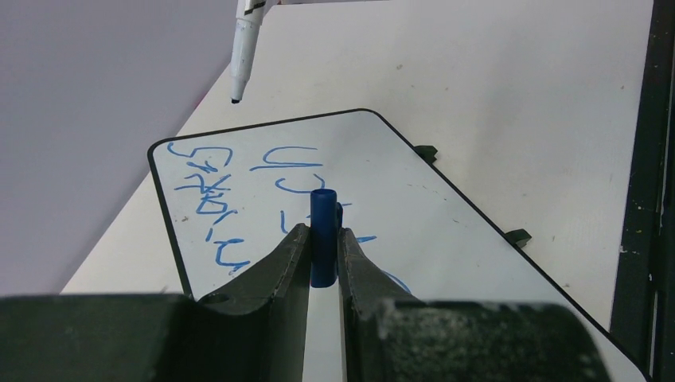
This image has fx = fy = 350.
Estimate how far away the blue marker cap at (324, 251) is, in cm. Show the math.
Real span ~ 4.3 cm
Edges: (324, 189), (324, 287)
Apparent span = 287 - 189 = 98 px
Distance from the camera = focal length * real span / apparent span = 350 * 4.3 / 98 = 15.4 cm
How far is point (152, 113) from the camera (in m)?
0.629
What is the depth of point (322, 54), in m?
0.650
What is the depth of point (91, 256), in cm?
57.2
